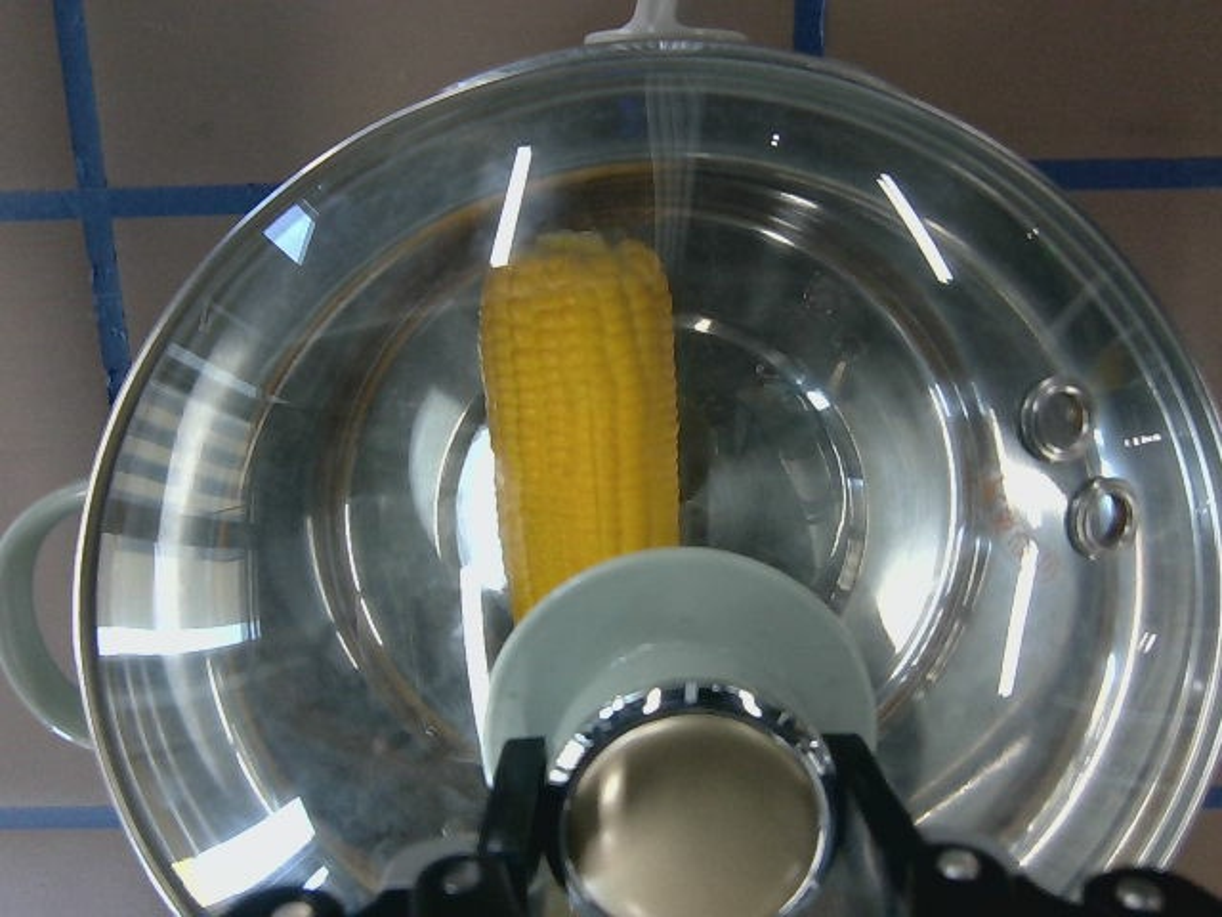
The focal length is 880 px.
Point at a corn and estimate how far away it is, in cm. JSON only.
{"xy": [575, 316], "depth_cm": 21.0}
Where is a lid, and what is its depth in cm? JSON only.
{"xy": [948, 421], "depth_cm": 24.8}
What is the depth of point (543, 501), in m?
0.224
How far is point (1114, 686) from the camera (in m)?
0.205
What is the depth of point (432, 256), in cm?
19.9
